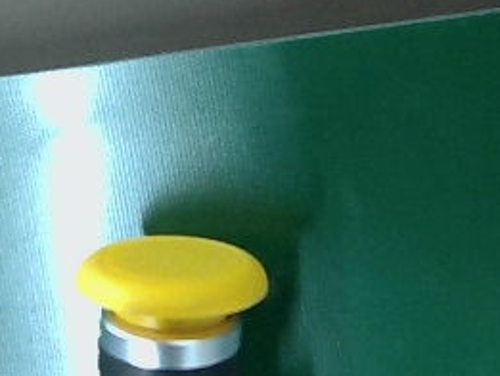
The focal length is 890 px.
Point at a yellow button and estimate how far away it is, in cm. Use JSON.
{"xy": [167, 284], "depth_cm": 17.6}
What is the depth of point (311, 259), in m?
0.192
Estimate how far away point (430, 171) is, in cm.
18.4
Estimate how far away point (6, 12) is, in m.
0.281
